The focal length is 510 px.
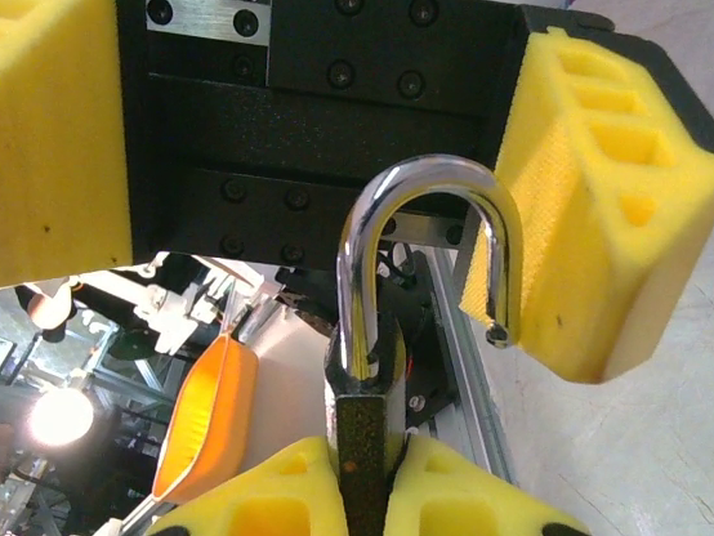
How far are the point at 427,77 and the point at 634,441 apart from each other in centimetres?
24.7

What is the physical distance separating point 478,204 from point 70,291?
53.40 inches

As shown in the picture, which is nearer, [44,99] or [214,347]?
[44,99]

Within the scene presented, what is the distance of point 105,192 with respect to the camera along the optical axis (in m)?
0.10

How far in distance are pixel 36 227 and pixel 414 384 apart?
0.39 metres

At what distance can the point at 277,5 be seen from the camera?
0.11 meters

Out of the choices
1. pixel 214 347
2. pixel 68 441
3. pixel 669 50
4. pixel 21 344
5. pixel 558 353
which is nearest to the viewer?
pixel 558 353

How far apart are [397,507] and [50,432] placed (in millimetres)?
1349

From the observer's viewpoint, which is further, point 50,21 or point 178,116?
point 178,116

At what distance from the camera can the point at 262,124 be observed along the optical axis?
4.78 inches

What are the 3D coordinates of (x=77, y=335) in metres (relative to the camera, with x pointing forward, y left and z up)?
(3.359, 1.871, -0.454)

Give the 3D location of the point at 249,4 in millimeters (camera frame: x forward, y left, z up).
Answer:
(117, 25, 61)

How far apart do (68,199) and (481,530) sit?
8.2 centimetres

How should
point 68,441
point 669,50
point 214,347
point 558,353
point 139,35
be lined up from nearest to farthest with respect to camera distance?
point 558,353
point 139,35
point 669,50
point 214,347
point 68,441

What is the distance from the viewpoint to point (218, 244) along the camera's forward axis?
0.439ft

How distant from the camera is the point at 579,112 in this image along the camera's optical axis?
0.07 m

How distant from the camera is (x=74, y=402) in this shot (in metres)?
1.20

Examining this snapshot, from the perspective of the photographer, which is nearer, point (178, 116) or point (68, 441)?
point (178, 116)

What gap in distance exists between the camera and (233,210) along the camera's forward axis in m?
0.13

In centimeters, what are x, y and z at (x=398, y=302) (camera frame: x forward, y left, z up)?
(47.1, -3.9, -3.2)

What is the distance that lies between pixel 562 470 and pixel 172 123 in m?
0.29

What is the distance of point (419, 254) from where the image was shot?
54.6 cm

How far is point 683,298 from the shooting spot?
0.29 m
